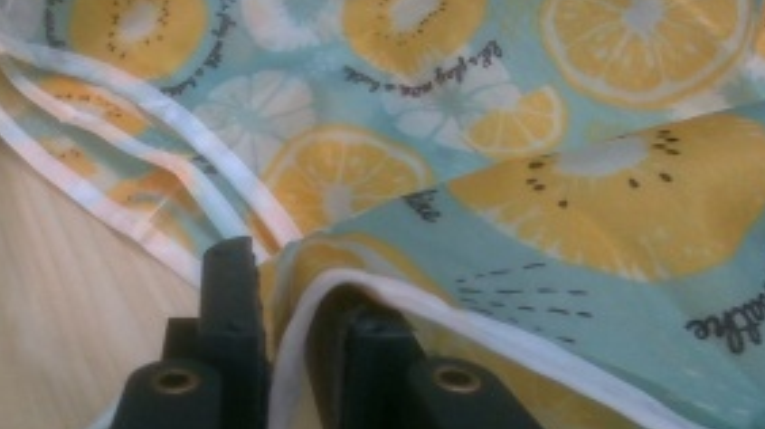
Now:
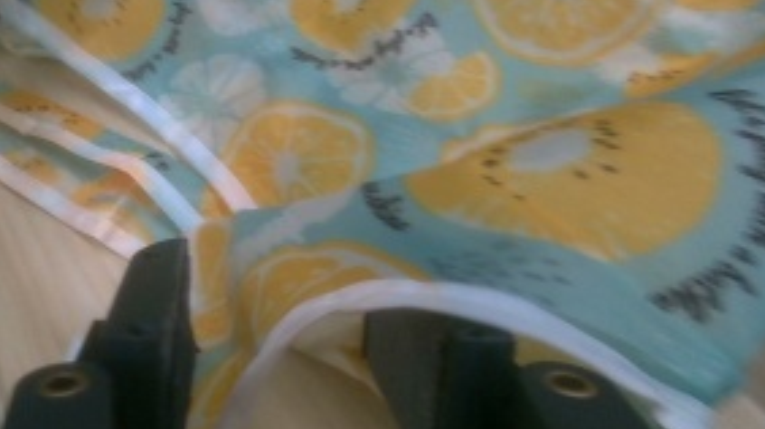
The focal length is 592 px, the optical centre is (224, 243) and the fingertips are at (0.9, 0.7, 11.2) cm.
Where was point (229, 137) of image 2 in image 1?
[271, 158]
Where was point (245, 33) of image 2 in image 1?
[294, 49]
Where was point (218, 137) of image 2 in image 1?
[259, 156]
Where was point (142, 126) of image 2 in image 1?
[180, 136]
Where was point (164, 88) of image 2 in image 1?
[203, 99]
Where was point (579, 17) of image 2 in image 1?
[655, 59]
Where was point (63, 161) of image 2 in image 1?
[103, 155]
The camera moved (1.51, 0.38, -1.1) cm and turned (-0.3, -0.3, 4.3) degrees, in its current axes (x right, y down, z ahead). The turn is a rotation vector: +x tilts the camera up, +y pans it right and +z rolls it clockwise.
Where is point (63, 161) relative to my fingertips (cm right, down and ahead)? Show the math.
Same point in image 1: (103, 155)
Lens distortion: small
Corrected for the turn = (103, 155) rotated by (0.3, 0.3, -4.3) degrees = (100, 161)
Parallax in x = 100 − 63 = 37 px
Pixels from centre = 100 − 224 = -124 px
Depth = (focal length × move right − pixels from centre × move ahead) ÷ parallax = (592 × 1.51 − (-124) × (-1.1)) ÷ 37 = (893.92 − 136.4) ÷ 37 = 757.52 ÷ 37 = 20.5 cm
Right of the camera = (x − centre x) × depth ÷ focal length = (63 − 224) × 20.5 ÷ 592 = -5.6 cm
Down from the camera = (y − centre y) × depth ÷ focal length = (161 − 243) × 20.5 ÷ 592 = -2.8 cm
Offset = (right, down, depth) − fingertips = (-5.6, -2.8, 20.5) − (0.9, 0.7, 11.2) = (-6.5, -3.5, 9.3) cm
Is that point where the fingertips would close? no
